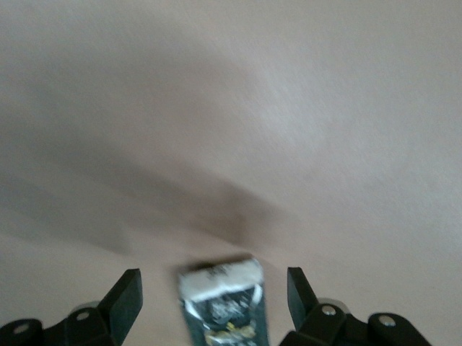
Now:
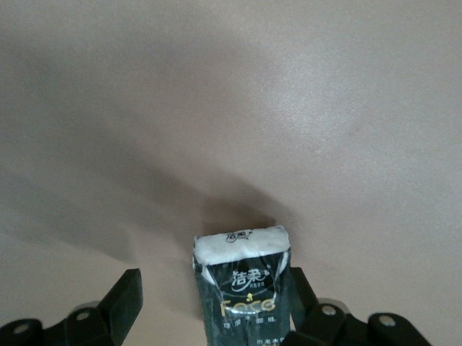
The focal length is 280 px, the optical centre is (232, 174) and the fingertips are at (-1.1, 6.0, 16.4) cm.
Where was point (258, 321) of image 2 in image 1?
out of view
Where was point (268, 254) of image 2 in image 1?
[243, 287]
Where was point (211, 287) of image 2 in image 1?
[195, 320]
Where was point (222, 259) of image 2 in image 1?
[204, 296]
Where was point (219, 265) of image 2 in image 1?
[201, 301]
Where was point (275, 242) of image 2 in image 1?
[249, 276]
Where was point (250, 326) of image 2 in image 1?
out of view
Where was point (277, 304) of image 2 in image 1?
[257, 331]
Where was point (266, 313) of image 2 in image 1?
[247, 339]
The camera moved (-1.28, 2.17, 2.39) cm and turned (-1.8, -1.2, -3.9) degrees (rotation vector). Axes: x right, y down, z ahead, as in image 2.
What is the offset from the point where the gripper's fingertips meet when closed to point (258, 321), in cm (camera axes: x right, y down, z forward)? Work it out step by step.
In image 1: out of view, so can't triangulate
Depth by eye ≈ 15.1 cm
Right of the camera = (x - centre x) × depth / focal length = (258 - 232) × 15.1 / 280 = 1.4 cm
Down from the camera = (y - centre y) × depth / focal length = (321 - 174) × 15.1 / 280 = 7.9 cm
From the fingertips = (right, down, depth) - fingertips = (1.4, 7.9, 15.1) - (-1.1, 6.0, 16.4) = (2.5, 1.9, -1.3) cm
Between the fingers? no
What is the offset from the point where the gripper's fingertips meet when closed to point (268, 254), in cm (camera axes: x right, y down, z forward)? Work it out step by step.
In image 1: (243, 287)
Lens distortion: small
Without the rotation = (243, 287) rotated by (1.8, 1.2, 3.9) degrees = (241, 278)
Shift in x = 241 - 268 = -27 px
Pixels from centre = 241 - 232 = 9 px
Depth = (focal length × move right - pixels from centre × move ahead) / shift = (280 × (-1.28) - 9 × 2.39) / (-27) = (-358.4 - 21.51) / (-27) = -379.91 / (-27) = 14.1 cm
Right of the camera = (x - centre x) × depth / focal length = (268 - 232) × 14.1 / 280 = 1.8 cm
Down from the camera = (y - centre y) × depth / focal length = (254 - 174) × 14.1 / 280 = 4.0 cm
From the fingertips = (right, down, depth) - fingertips = (1.8, 4.0, 14.1) - (-1.1, 6.0, 16.4) = (2.9, -2.0, -2.3) cm
Between the fingers? no
